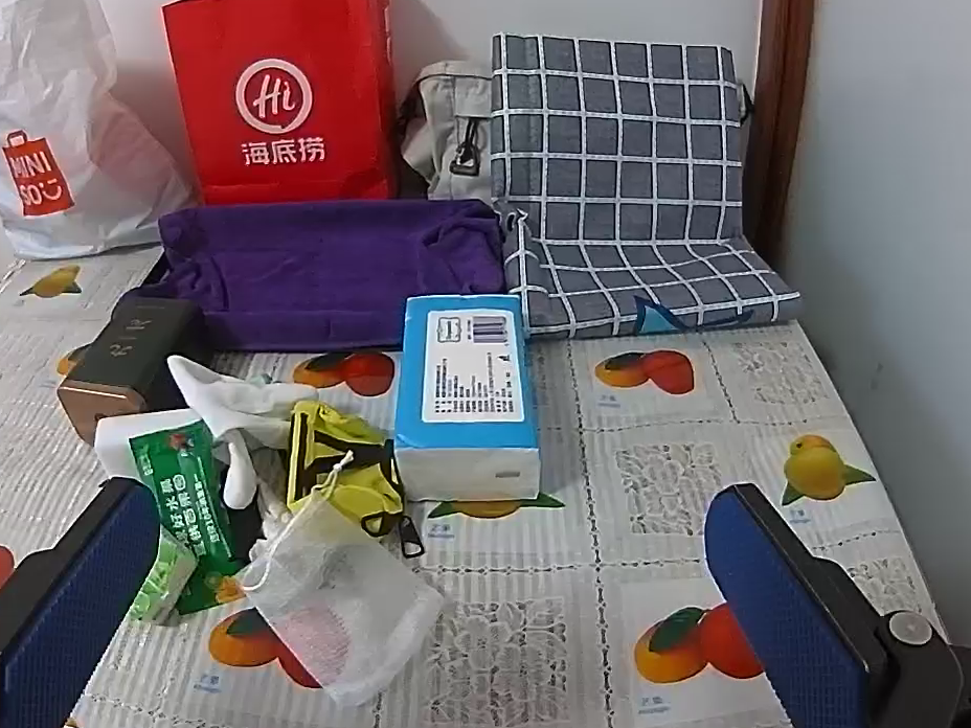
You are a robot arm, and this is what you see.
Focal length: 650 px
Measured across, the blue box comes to 3.5 inches.
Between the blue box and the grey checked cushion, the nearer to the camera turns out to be the blue box.
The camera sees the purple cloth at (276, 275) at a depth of 25.2 inches.
